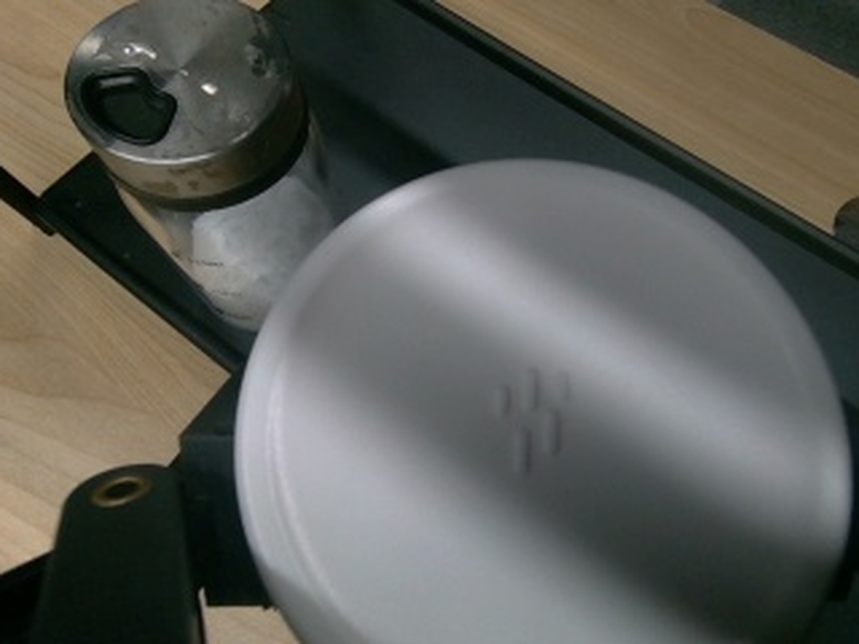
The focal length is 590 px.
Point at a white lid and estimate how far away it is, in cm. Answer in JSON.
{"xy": [543, 457], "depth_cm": 6.9}
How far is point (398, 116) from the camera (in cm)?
27.9
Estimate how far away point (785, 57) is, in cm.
30.7
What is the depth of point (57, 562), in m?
0.06
